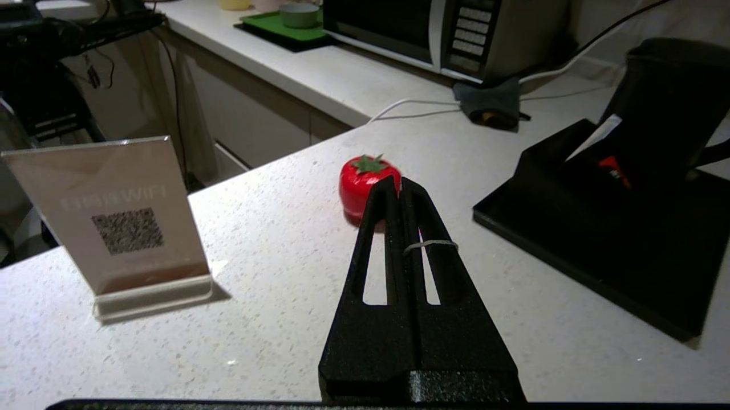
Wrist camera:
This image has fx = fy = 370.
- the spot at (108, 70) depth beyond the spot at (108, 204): 1.00 m.
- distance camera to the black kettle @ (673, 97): 0.43 m.
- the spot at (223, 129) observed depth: 1.22 m.
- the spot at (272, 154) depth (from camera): 1.04 m.
